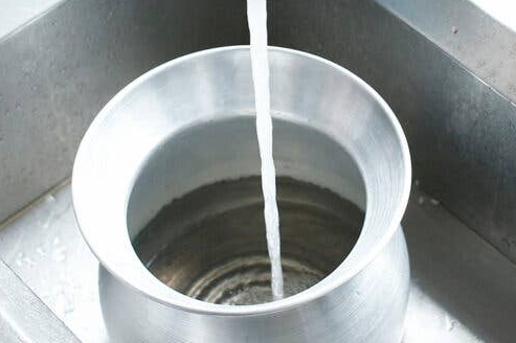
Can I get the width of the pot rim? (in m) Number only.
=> 0.22
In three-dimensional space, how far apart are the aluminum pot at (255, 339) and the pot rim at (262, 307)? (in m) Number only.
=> 0.04
